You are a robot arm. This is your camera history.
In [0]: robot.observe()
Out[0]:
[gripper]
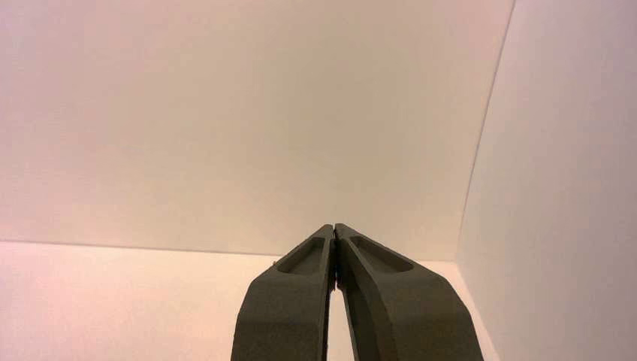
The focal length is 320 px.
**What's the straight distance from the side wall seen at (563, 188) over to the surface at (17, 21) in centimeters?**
Roughly 89.1 centimetres

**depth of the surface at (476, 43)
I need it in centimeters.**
Roughly 51.9 centimetres

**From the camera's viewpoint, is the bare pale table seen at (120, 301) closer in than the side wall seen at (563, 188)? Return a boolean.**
False

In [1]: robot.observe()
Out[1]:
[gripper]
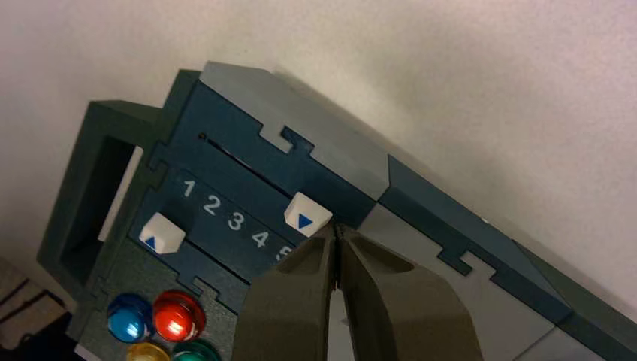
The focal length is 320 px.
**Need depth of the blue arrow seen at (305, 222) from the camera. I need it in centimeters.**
Roughly 14.0 centimetres

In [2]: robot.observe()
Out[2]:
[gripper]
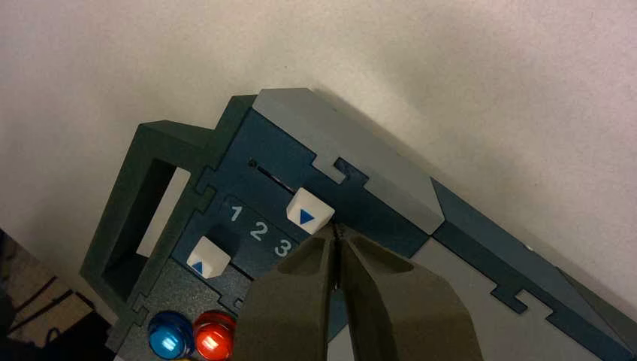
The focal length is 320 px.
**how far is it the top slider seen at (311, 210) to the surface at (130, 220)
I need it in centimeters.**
Roughly 11.7 centimetres

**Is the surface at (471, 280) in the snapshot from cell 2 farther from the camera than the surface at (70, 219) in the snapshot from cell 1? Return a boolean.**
False

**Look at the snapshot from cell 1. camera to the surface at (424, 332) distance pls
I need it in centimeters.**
Roughly 6.9 centimetres

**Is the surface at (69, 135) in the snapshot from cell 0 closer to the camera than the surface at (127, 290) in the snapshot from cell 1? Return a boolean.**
False

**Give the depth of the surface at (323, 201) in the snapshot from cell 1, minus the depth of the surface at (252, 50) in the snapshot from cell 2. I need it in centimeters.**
-7.7 centimetres

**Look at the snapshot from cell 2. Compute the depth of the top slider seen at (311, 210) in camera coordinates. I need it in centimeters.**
Roughly 14.0 centimetres

